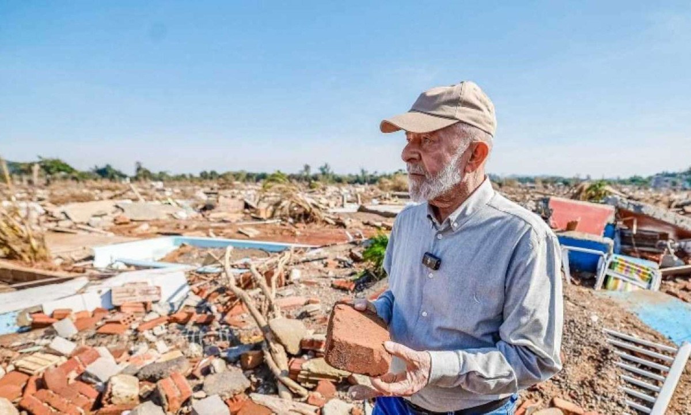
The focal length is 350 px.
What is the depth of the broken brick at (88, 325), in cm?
453.1
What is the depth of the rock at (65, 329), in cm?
432.8
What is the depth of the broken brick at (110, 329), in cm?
440.6
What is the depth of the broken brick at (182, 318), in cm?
464.8
